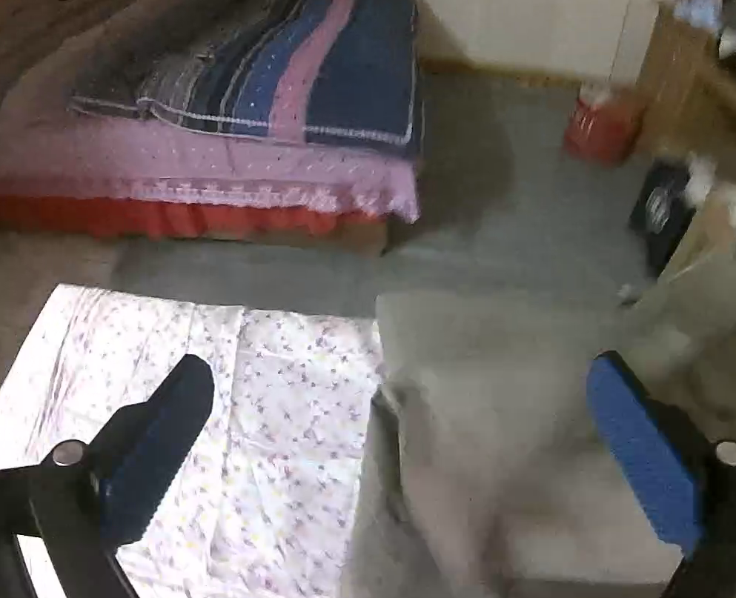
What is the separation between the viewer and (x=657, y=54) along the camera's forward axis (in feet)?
4.501

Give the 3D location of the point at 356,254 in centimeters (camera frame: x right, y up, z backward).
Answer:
(-3.3, 12.9, -133.2)

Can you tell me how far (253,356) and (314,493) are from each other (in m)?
0.099

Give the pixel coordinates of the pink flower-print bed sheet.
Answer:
[219, 423]

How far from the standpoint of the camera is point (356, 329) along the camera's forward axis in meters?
0.305

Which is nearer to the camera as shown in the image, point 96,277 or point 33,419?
point 33,419

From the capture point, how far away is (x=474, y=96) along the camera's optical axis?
2.013 m

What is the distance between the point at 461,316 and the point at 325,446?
4.39 inches

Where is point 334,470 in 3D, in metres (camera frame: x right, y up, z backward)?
(-0.019, -0.097, -0.245)

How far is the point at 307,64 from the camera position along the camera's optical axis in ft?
3.304

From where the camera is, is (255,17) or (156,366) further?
(255,17)

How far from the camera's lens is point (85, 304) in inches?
12.23

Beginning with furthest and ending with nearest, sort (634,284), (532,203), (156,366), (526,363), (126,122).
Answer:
(532,203) > (634,284) > (126,122) > (156,366) > (526,363)

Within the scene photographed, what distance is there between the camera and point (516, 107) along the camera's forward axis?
196.9 centimetres

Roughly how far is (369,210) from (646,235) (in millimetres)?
951

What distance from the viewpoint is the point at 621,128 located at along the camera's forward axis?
1.538m

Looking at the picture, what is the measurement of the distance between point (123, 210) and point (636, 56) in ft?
8.294

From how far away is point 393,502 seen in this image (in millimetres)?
206
